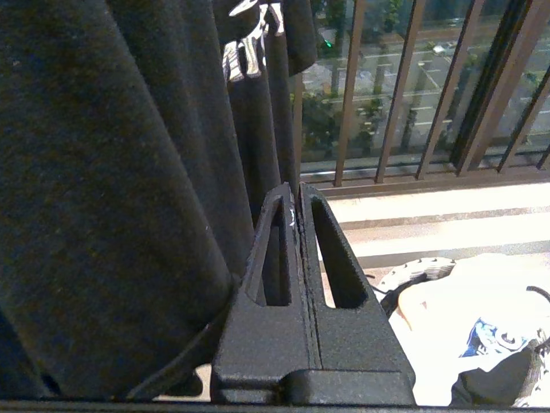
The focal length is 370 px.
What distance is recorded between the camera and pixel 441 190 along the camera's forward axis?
118.9 centimetres

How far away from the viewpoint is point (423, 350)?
0.791 metres

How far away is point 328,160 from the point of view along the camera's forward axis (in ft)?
3.709

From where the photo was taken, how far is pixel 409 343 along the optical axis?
2.622 feet

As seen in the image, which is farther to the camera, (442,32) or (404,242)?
(404,242)

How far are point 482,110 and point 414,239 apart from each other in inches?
16.84

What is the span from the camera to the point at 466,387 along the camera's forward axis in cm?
76.5

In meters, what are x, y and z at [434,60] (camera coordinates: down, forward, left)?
(-0.359, 0.938, -0.391)

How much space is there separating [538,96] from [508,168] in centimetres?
24.2

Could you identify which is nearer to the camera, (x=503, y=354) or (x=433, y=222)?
(x=503, y=354)

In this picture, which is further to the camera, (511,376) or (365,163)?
(365,163)

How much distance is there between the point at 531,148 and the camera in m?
1.151

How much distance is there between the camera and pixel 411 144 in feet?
3.666

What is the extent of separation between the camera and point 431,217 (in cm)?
114.7

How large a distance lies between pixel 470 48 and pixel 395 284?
60.0 cm

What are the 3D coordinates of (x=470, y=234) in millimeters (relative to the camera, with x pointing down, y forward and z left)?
(93, 1260, -644)

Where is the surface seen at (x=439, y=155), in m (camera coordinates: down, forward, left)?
(-0.156, 1.166, -0.500)

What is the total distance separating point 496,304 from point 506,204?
0.435 meters

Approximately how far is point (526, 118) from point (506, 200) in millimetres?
253

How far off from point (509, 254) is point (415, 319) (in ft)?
2.271

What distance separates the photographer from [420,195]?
118.4 cm
